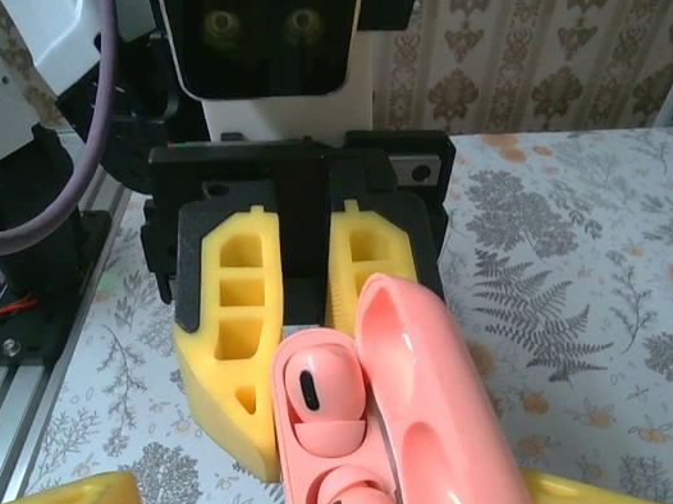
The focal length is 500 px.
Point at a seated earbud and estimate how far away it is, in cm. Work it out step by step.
Pixel: (324, 385)
Opposite edges: (317, 345), (339, 455)
Size in pixels = √((339 - 317)² + (455 - 345)²) = 112 px
True size ≈ 2.0 cm
Distance from the camera = focal length × true size / size in pixels = 500 × 2.0 / 112 = 8.9 cm
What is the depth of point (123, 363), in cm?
40.4
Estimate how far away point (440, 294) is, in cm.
12.3
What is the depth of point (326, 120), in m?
0.155
